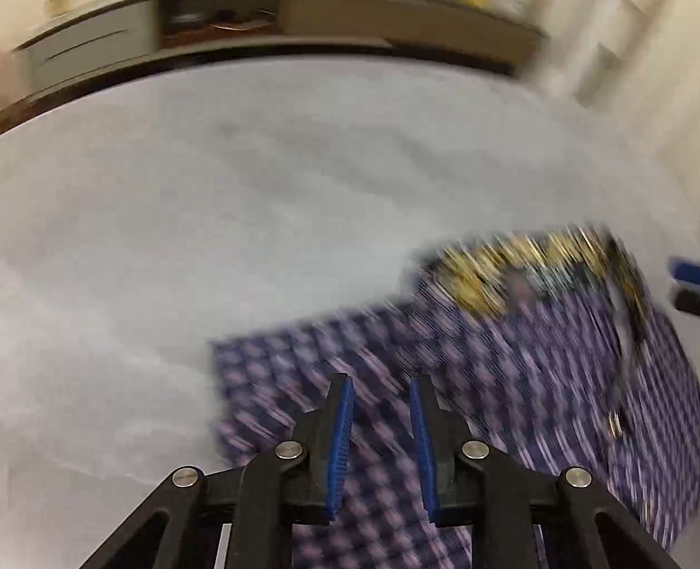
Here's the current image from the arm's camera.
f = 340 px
distance from camera to the spot at 212,56 = 1.06 meters.
closer: the plaid shirt near 495,392 or the grey table near 215,208 = The plaid shirt.
distance between the plaid shirt near 495,392 and the grey table near 215,208 = 0.19 meters.
the spot at 295,229 camera depth = 0.20 meters.
distance from camera to the spot at 203,394 = 0.15 meters.
the spot at 420,170 depth value = 0.25 meters.
the spot at 538,181 observed depth = 0.27 meters.
